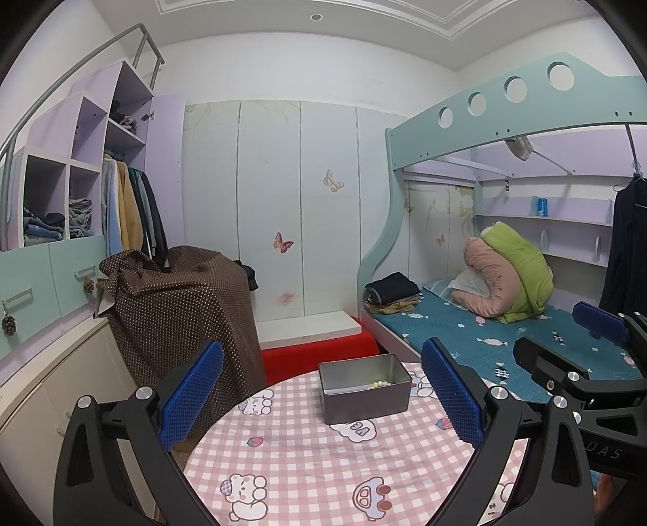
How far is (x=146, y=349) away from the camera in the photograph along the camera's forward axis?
730 millimetres

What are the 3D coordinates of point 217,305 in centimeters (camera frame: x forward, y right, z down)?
(76.7, -35.1, 11.3)

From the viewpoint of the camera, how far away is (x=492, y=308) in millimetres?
1247

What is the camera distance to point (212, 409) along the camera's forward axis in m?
0.74

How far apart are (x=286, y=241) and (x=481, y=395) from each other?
155.4 cm

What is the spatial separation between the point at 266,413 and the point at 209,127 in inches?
63.64

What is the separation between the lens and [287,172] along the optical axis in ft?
4.91

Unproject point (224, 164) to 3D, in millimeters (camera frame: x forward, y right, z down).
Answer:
(1379, -628, -667)

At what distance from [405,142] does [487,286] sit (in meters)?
1.06

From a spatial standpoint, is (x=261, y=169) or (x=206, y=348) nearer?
(x=206, y=348)

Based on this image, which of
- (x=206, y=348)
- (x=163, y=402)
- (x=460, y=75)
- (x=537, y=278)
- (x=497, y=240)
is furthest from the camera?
(x=460, y=75)

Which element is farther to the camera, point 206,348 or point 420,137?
point 420,137

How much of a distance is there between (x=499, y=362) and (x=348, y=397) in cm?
91.0

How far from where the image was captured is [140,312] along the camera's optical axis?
70.4 cm

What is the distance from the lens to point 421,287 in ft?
6.25

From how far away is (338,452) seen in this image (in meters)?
0.29

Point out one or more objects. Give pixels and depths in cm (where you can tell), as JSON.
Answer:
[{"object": "pink checked tablecloth", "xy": [307, 465], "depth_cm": 27.2}, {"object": "grey metal tin", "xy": [365, 387]}]

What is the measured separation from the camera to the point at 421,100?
5.422 feet
